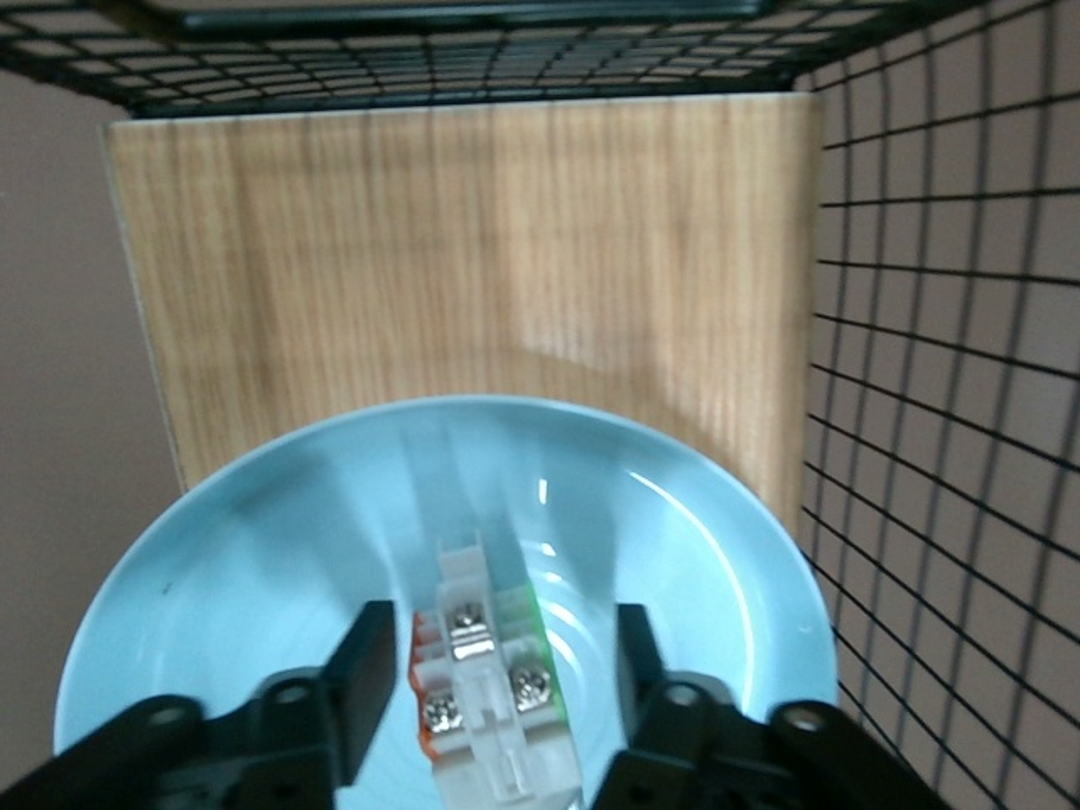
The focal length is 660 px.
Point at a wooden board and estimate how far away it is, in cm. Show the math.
Pixel: (604, 253)
Edges: (144, 310), (809, 310)
Size in the image = 809 - 144 = 665 px
Physical size ≈ 15.0 cm
Depth = focal length × physical size / size in the image = 660 × 15.0 / 665 = 14.9 cm
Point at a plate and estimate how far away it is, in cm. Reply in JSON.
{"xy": [242, 589], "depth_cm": 15.0}
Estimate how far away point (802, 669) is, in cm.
16.3
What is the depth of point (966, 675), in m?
0.406
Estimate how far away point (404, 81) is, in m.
0.137
